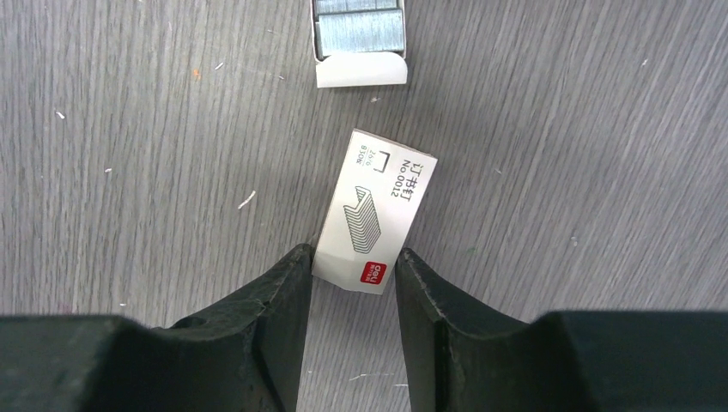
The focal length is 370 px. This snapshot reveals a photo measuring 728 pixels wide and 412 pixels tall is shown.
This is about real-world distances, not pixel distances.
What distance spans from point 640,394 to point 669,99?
0.521ft

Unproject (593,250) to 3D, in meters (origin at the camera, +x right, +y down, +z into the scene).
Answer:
(0.101, 0.017, 0.159)

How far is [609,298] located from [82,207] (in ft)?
0.733

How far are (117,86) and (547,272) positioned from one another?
0.183m

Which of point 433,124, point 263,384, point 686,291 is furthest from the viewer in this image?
point 686,291

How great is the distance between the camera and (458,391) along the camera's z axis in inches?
2.39

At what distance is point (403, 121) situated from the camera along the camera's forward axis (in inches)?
5.44

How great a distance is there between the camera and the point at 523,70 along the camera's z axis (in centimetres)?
13.6

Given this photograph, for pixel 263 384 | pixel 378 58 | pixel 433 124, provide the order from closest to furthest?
pixel 263 384 < pixel 378 58 < pixel 433 124

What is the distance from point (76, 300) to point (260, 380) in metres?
0.126

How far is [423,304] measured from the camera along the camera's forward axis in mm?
87

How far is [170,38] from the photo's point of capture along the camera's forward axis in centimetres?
12.5

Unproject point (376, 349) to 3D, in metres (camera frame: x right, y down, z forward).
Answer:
(0.008, 0.063, 0.167)

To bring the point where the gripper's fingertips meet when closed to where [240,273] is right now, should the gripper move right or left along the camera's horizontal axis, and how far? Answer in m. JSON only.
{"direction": "left", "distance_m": 0.046}

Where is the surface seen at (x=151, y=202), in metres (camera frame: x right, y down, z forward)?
(-0.080, -0.003, 0.141)

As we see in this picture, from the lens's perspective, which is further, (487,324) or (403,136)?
(403,136)

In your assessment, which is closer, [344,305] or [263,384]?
[263,384]

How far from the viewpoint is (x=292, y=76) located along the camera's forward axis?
0.131m

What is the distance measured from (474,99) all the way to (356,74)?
4.7 cm

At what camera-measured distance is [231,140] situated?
136 mm

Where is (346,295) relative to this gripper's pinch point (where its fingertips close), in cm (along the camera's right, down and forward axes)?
(-0.3, 1.8, 0.9)

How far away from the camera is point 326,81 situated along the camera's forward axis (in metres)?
0.122

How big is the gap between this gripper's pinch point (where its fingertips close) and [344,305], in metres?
0.025

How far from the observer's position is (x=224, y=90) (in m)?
0.131

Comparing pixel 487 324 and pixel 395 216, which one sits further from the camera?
pixel 395 216

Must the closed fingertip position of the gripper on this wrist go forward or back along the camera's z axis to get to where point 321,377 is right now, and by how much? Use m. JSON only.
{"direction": "forward", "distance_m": 0.020}

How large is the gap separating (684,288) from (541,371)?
185 millimetres
